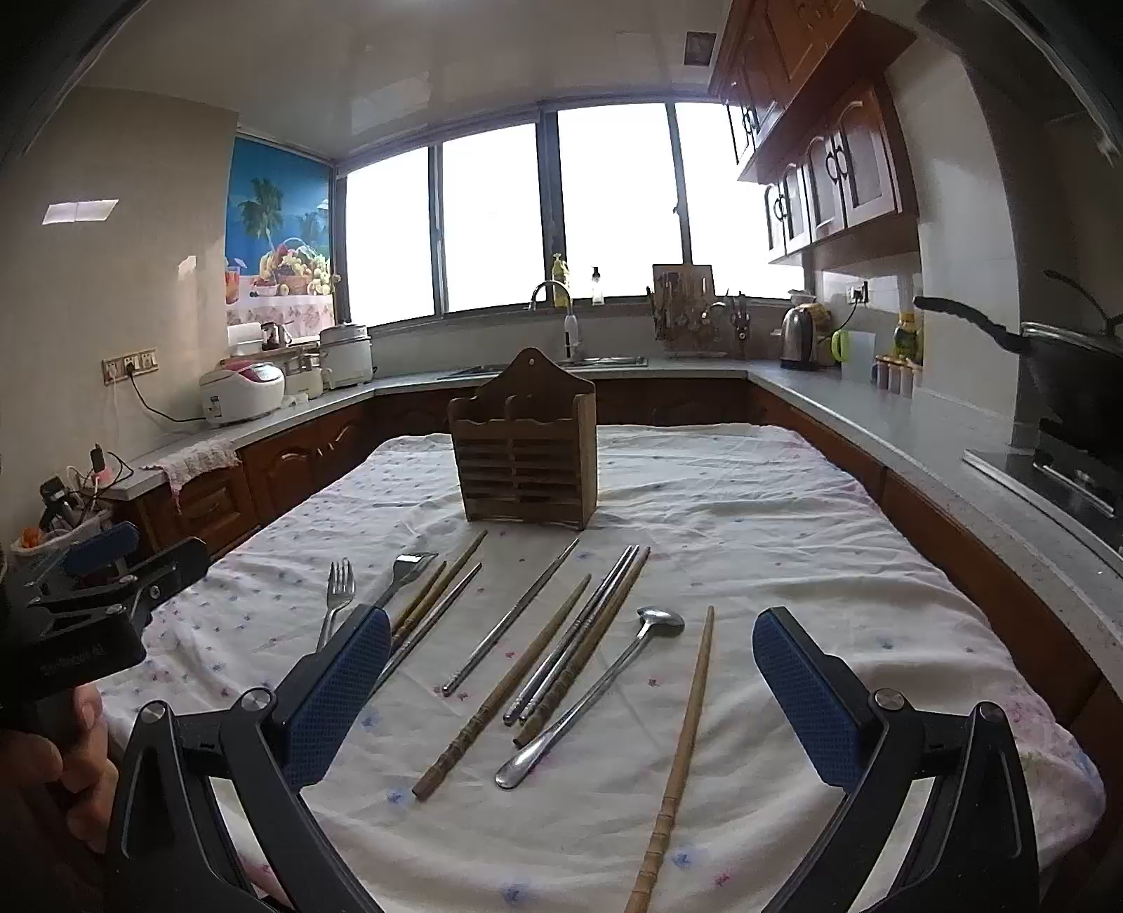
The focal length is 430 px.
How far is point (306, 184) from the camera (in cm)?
169.9
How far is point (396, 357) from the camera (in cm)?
220.6
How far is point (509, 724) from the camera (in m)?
0.218
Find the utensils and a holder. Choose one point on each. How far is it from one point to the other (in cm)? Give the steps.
Utensils: pixel (562, 647), depth ≈ 28.1 cm
Holder: pixel (523, 456), depth ≈ 44.6 cm
Difference in the image plane ≈ 14.5 cm
Depth difference = 44.6 - 28.1 = 16.5 cm
Total distance = √(difference in the image plane² + depth difference²) = √(14.5² + 16.5²) = 22.0 cm
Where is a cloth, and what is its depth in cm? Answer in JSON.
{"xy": [808, 534], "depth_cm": 39.0}
